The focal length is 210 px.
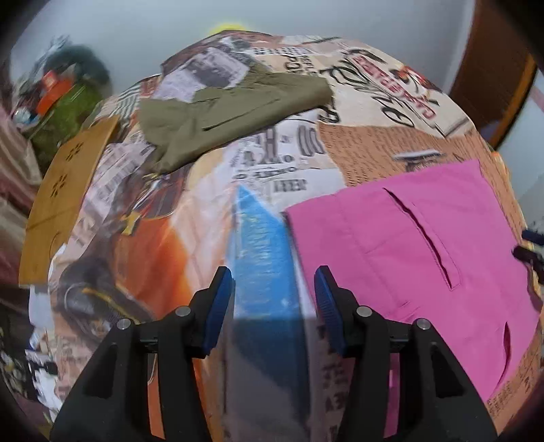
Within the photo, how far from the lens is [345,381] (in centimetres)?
8.6

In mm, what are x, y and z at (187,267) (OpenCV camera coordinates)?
(-74, 41, 166)

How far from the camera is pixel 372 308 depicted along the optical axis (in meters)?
0.104

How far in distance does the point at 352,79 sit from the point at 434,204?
0.375 metres

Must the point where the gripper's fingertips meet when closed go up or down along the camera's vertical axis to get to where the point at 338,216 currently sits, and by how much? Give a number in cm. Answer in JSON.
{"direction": "up", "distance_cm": 3.7}

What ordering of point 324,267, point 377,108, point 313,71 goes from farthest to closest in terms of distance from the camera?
point 313,71
point 377,108
point 324,267

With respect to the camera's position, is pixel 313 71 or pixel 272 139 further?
pixel 313 71

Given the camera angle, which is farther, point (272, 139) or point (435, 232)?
point (272, 139)

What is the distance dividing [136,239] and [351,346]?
0.224m

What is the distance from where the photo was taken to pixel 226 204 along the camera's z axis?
18.2 centimetres

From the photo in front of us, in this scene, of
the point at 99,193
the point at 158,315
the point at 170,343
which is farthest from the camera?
the point at 99,193

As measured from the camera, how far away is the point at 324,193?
184 mm

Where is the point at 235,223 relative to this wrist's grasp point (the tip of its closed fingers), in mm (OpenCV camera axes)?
(-31, -31, 40)

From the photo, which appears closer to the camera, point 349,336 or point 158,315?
point 349,336

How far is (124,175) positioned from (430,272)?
364 mm

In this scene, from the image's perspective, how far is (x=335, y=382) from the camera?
0.087m

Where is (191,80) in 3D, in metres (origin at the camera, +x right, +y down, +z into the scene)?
(-0.203, -0.341, 0.401)

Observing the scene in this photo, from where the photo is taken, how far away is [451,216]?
0.473 ft

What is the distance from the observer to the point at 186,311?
7.4 cm

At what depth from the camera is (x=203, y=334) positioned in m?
0.068

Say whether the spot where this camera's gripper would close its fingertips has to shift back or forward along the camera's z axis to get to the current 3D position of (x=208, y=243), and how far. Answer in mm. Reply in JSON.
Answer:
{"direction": "forward", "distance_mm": 38}

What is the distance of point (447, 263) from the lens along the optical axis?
4.39 inches

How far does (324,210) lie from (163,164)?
0.803 ft

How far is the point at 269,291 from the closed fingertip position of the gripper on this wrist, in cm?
1.3

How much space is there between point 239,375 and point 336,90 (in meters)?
0.402

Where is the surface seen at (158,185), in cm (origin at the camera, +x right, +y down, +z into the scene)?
(-16.2, -4.8, 25.9)

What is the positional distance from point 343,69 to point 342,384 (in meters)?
0.554
